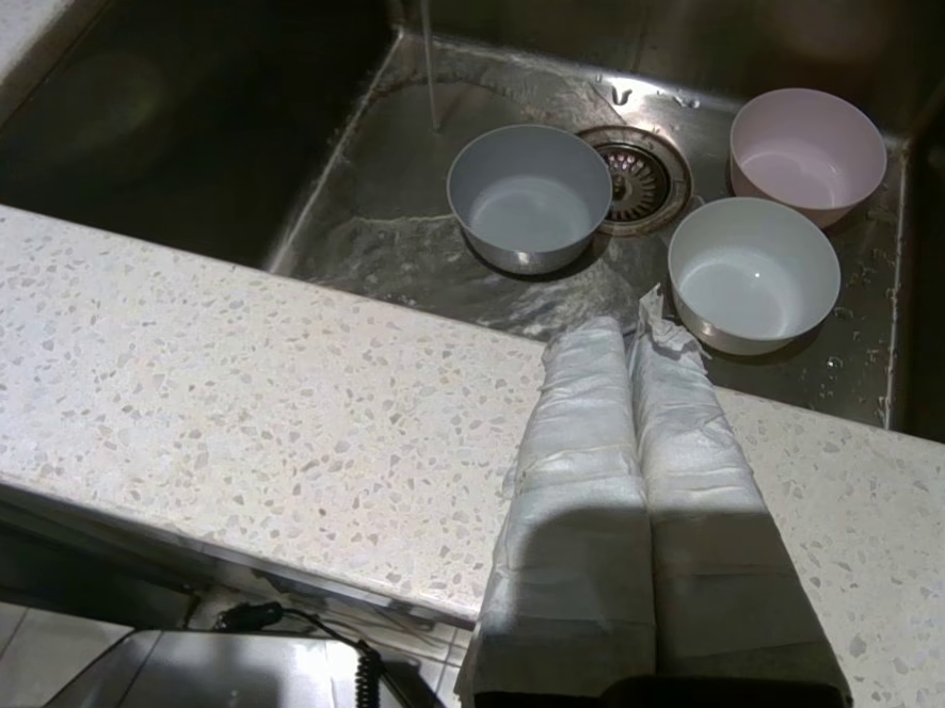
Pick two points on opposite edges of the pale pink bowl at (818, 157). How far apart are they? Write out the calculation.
Physical span ≈ 12.6 cm
Opposite edges: (732, 124), (881, 181)
Apparent span = √((881 - 732)² + (181 - 124)²) = 160 px
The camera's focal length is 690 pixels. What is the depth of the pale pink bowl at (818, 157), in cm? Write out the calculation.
Depth = focal length × physical span / apparent span = 690 × 12.6 / 160 = 54.3 cm
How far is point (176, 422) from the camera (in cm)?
22.1
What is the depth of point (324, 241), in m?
0.530
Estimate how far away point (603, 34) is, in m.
0.579
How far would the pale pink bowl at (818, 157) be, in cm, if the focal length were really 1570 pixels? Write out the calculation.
Depth = focal length × physical span / apparent span = 1570 × 12.6 / 160 = 123.6 cm
